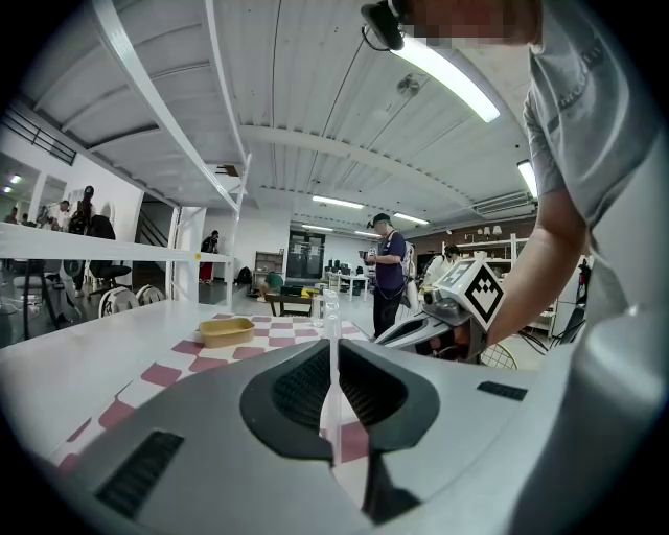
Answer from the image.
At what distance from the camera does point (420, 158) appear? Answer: About 2.11 meters
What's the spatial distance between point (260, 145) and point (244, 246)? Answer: About 3.04 meters
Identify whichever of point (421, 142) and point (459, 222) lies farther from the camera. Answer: Point (459, 222)
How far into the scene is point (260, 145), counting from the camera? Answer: About 2.09 meters
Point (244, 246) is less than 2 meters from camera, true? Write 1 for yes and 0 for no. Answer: 0
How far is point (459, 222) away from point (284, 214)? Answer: About 5.41 meters
